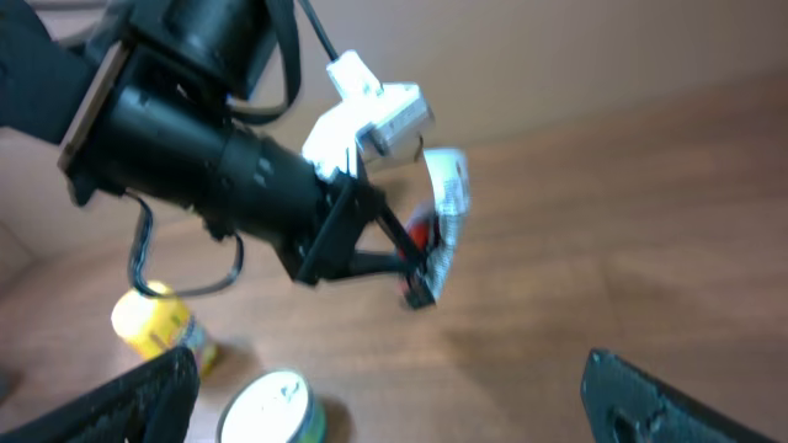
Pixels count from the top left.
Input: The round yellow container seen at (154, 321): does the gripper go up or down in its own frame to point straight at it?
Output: Down.
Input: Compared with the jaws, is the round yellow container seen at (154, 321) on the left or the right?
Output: Left.
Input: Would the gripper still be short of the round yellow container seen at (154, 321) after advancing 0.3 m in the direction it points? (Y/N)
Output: N.
